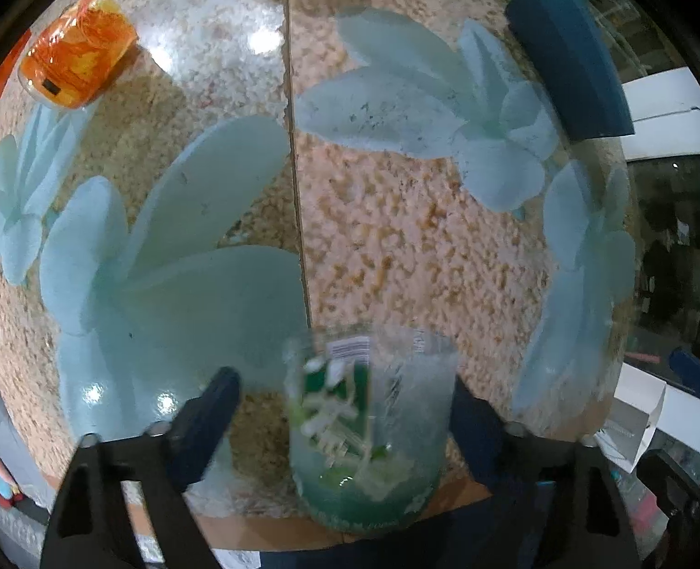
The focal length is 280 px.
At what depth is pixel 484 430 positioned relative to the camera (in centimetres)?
7.3

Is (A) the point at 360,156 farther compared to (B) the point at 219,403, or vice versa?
(A) the point at 360,156

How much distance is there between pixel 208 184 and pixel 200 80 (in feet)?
0.201

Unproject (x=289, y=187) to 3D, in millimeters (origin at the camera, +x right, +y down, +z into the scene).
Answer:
(-26, -43, 117)

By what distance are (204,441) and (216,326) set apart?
59mm

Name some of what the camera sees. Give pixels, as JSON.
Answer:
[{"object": "clear green-labelled cup", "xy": [371, 431]}]

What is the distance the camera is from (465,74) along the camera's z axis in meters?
0.124

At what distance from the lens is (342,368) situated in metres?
0.077

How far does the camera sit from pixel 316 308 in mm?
126

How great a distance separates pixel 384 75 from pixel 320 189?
0.074 metres

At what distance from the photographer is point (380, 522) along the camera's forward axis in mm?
75

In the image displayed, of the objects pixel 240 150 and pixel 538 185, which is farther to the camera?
pixel 538 185

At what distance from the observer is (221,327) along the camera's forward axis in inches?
4.68

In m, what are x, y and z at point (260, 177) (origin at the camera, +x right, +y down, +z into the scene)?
(-0.039, -0.048, 0.114)

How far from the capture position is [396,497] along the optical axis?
0.247 ft

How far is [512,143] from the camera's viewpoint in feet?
0.442

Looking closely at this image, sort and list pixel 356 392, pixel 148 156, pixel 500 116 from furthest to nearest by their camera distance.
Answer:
pixel 500 116 > pixel 148 156 > pixel 356 392

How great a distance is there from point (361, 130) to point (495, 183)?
7.9 cm
